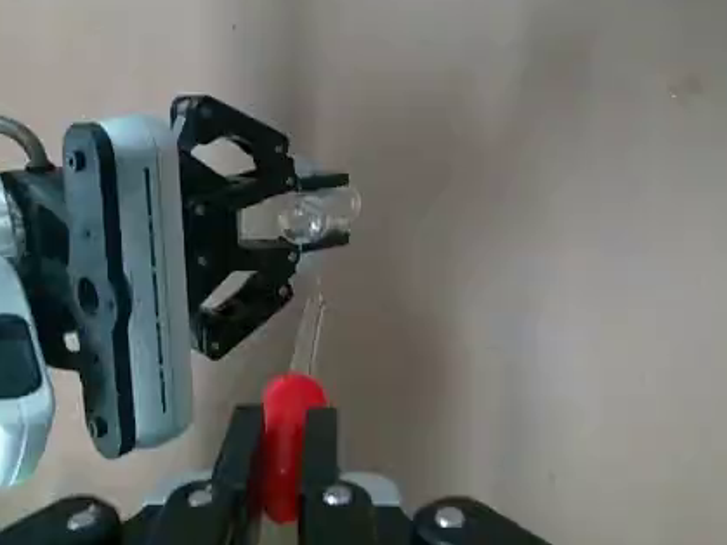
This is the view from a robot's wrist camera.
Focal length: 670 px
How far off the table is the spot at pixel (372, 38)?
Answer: It's 0.000 m up.
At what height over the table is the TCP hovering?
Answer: The tips are 0.355 m up.
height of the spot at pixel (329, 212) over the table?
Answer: It's 0.159 m up.
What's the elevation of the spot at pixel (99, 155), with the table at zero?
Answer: Its height is 0.327 m.
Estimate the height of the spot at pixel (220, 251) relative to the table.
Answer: It's 0.223 m up.
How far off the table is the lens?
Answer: The camera is at 0.470 m.
